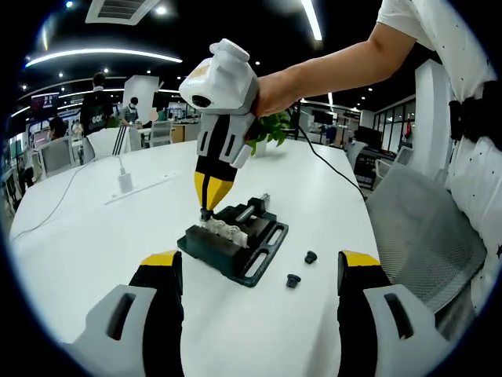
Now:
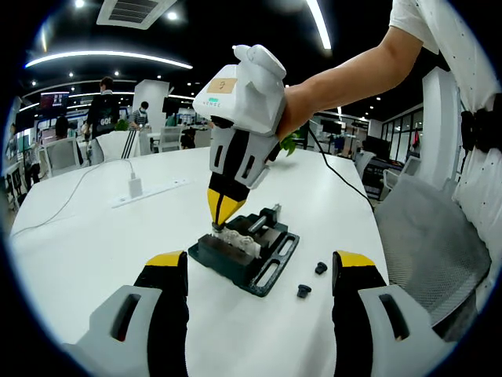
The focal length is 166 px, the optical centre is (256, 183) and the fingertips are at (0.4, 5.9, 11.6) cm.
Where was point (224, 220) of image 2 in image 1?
[211, 205]
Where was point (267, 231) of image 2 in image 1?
[256, 221]
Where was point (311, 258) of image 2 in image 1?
[301, 247]
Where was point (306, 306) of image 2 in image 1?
[296, 296]
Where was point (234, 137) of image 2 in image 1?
[218, 121]
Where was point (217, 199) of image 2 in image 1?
[203, 179]
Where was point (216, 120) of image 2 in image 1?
[196, 99]
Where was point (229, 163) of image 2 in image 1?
[213, 145]
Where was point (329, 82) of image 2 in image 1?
[310, 71]
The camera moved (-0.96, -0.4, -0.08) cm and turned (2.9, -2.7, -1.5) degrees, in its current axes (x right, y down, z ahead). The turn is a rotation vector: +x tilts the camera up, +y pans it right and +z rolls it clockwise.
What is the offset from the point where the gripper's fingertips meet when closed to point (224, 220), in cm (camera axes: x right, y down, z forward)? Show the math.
Same point in image 1: (211, 205)
Lens distortion: small
With the camera's turn undone = (211, 205) rotated by (-2.9, 2.7, 1.5) degrees = (218, 212)
Shift in y = 212 − 220 = -8 px, too small to triangulate
Estimated depth ≈ 21.0 cm
Right of the camera ≈ -4.2 cm
Down from the camera ≈ 4.8 cm
From the fingertips = (right, down, depth) − fingertips = (-4.2, 4.8, 21.0) − (0.4, 5.9, 11.6) = (-4.6, -1.1, 9.4) cm
Between the fingers? no
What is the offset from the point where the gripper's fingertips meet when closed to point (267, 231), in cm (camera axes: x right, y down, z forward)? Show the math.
Same point in image 1: (256, 221)
Lens distortion: small
With the camera's turn undone = (256, 221) rotated by (-2.9, 2.7, 1.5) degrees = (263, 230)
Shift in x = 263 − 267 = -4 px, too small to triangulate
Estimated depth ≈ 28.0 cm
Right of the camera ≈ 1.9 cm
Down from the camera ≈ 8.3 cm
From the fingertips = (right, down, depth) − fingertips = (1.9, 8.3, 28.0) − (0.4, 5.9, 11.6) = (1.5, 2.4, 16.4) cm
Between the fingers? no
